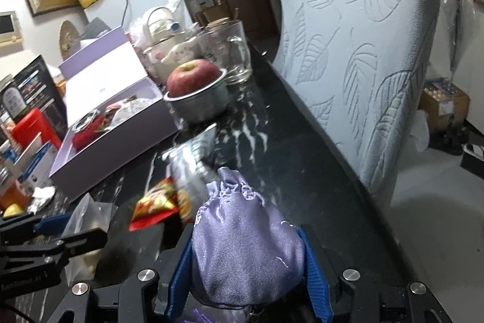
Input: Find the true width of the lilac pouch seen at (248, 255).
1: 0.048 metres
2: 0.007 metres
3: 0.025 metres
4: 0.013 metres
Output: 1
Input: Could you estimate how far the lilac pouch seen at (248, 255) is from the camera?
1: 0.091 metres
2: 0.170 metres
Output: 1
